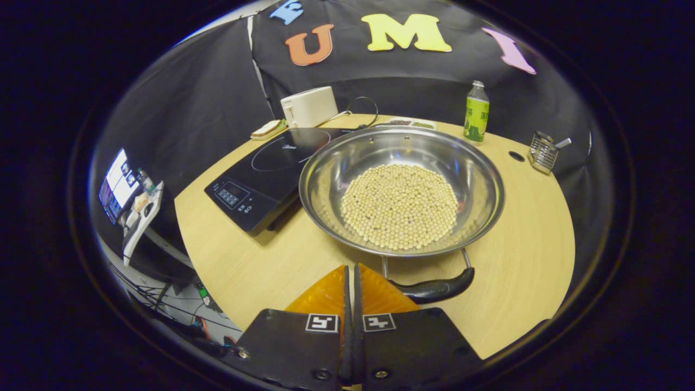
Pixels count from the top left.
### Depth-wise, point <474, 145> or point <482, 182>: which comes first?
point <482, 182>

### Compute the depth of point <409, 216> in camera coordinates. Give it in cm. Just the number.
23.6

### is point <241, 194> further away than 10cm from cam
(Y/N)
Y.

